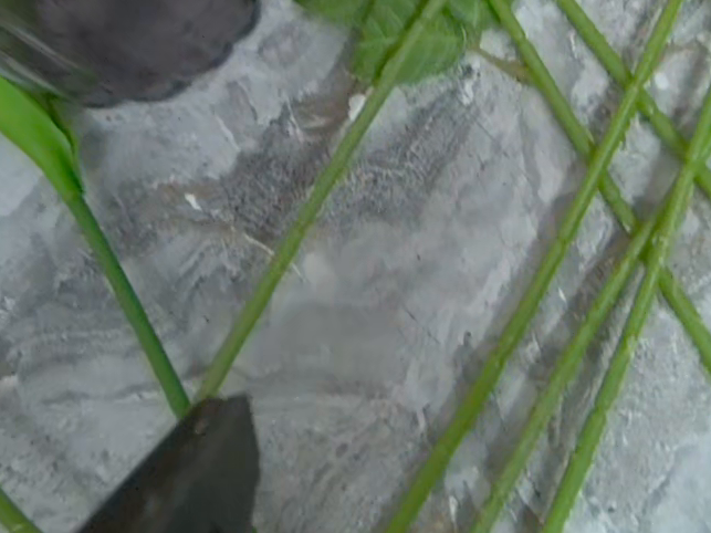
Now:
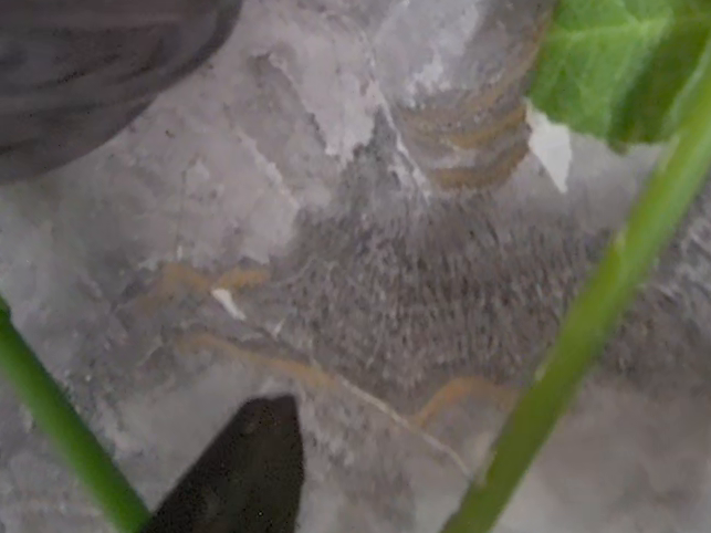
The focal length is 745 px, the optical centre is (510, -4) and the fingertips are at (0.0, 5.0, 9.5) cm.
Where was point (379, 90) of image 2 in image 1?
[286, 94]
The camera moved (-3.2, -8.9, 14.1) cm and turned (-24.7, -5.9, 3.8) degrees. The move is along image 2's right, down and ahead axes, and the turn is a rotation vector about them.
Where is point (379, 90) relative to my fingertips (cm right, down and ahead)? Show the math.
Same point in image 1: (286, 94)
Lens distortion: small
Corrected for the turn = (286, 94) rotated by (24.7, 5.9, -3.8) degrees = (359, -220)
Shift in y = -220 − 90 = -310 px
Pixels from centre = -220 − (-4) = -216 px
Depth = (focal length × move down − pixels from centre × move ahead) / shift = (745 × (-8.9) − (-216) × 14.1) / (-310) = (-6630.5 − (-3045.6)) / (-310) = -3584.9 / (-310) = 11.6 cm
Right of the camera = (x − centre x) × depth / focal length = (379 − 510) × 11.6 / 745 = -2.0 cm
Down from the camera = (y − centre y) × depth / focal length = (90 − (-4)) × 11.6 / 745 = 1.5 cm
Offset = (right, down, depth) − fingertips = (-2.0, 1.5, 11.6) − (0.0, 5.0, 9.5) = (-2.0, -3.5, 2.1) cm
Between the fingers? no
